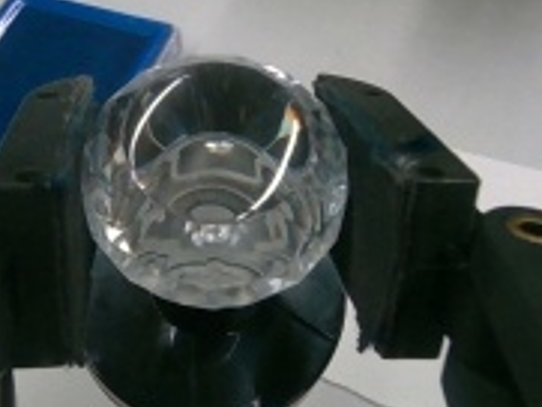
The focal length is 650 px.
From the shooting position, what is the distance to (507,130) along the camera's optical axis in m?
0.273

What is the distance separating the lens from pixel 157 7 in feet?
1.015

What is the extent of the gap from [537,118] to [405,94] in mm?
51

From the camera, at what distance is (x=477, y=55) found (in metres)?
0.293

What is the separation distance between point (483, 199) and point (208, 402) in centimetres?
17.7

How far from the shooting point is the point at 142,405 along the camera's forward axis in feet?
0.349

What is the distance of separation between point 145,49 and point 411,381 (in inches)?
6.59

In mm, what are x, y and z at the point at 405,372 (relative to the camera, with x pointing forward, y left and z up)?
(223, -43, -55)

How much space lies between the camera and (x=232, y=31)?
300 millimetres

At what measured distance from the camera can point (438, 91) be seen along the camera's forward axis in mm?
283

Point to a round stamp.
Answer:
[217,175]

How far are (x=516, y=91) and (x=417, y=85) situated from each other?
0.039 meters

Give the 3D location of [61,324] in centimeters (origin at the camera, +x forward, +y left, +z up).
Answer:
(8.1, 2.7, -1.6)

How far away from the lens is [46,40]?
27.9cm

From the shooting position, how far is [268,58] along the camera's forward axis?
0.292 meters
